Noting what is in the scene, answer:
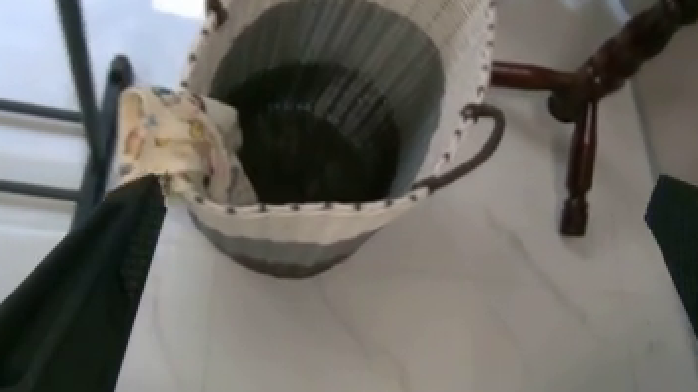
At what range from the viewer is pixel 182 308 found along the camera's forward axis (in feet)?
3.47

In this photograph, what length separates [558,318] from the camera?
1.21 metres

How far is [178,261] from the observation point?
108.3 cm

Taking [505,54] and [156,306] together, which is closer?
[156,306]

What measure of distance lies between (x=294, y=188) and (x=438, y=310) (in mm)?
343

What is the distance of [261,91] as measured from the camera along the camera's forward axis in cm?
108.4

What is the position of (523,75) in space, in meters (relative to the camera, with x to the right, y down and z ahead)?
(0.337, -0.231, 1.224)

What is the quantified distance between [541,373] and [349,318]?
0.37 metres

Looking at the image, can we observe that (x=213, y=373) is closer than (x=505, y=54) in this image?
Yes

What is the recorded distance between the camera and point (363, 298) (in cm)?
113.4

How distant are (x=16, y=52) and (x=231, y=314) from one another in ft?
2.03

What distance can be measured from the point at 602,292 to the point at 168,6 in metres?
1.04

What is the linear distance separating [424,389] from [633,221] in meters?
0.59

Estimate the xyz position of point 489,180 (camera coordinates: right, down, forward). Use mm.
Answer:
(291, -32, 1307)

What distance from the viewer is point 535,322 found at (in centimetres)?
119.5

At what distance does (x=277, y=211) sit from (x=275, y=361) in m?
0.45

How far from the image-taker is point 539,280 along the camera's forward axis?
1.23 m

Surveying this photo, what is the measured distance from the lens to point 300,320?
1.09 m

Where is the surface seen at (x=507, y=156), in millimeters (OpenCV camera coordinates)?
(332, -82, 1324)

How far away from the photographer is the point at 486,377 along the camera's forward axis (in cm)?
113.3
